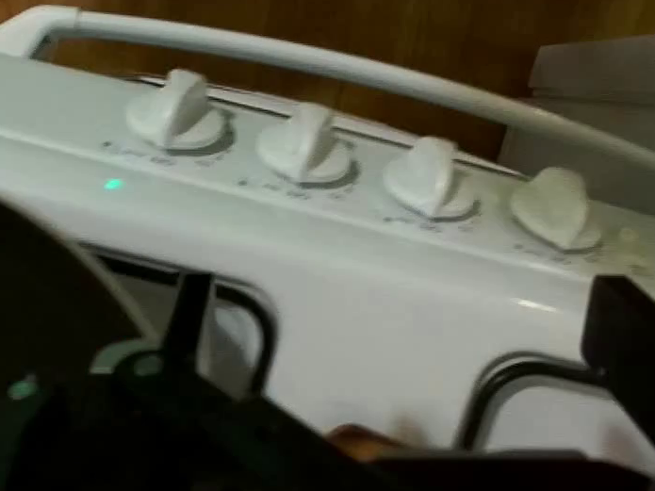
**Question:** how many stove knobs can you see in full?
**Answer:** There are four knobs fully in view.

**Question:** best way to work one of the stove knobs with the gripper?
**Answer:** Pinch the raised ridge and twist.

**Question:** Work out how far the oven handle at [319, 57] is from the camera's viewpoint. I need it in inches.
**Answer:** 17.2

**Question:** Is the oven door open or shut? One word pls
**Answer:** Shut

